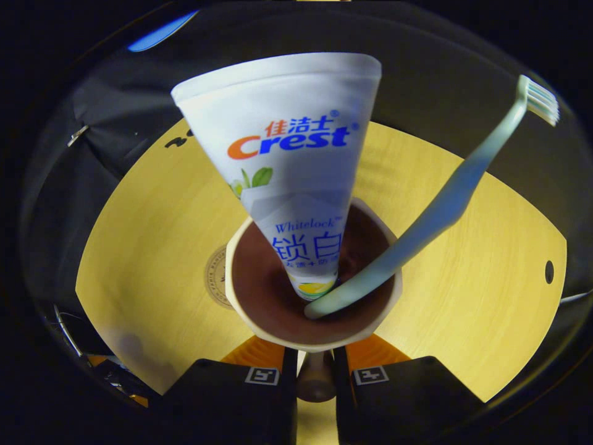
pixel (152,191) camera distance: 32.1 cm
pixel (210,169) z-depth: 31.4 cm
sensor-to-pixel (402,338) distance: 16.2 cm
